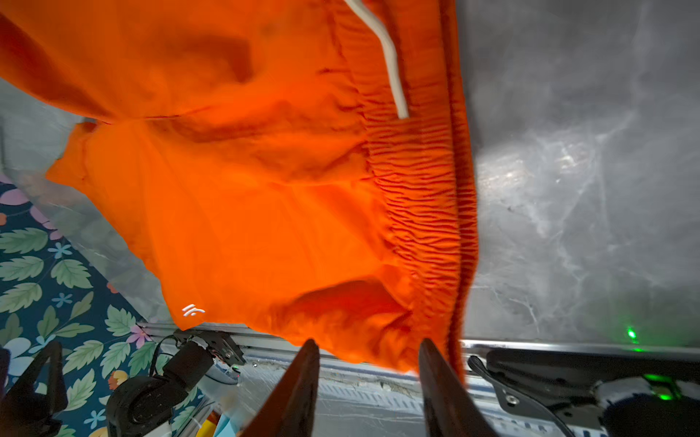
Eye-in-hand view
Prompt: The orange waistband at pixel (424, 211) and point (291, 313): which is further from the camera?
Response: Point (291, 313), it's more distant.

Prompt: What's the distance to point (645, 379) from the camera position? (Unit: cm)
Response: The camera is 15.7 centimetres from point (645, 379).

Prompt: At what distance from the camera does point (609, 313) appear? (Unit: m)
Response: Estimated at 0.155 metres.

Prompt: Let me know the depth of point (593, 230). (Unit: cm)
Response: It's roughly 13.6 centimetres from the lens.

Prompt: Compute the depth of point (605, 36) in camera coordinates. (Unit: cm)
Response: Its depth is about 9.9 centimetres.

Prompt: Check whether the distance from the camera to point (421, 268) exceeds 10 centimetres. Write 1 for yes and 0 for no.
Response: 1

